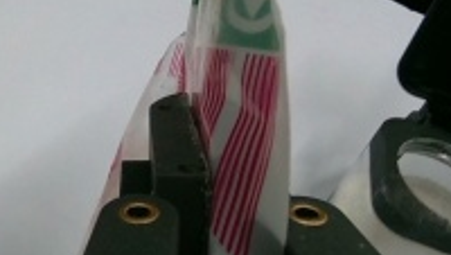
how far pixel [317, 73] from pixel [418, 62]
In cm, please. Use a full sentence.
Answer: In the real scene, pixel [317, 73] and pixel [418, 62] are separated by 16 centimetres, point to point.
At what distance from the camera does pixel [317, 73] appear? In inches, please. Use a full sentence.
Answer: The range from the camera to pixel [317, 73] is 18 inches.
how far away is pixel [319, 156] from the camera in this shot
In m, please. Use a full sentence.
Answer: The camera sees pixel [319, 156] at a depth of 0.38 metres.
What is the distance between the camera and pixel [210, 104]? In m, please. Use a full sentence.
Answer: The range from the camera to pixel [210, 104] is 0.09 metres.
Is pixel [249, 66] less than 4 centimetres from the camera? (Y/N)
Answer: N
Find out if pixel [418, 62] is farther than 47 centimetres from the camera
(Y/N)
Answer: N
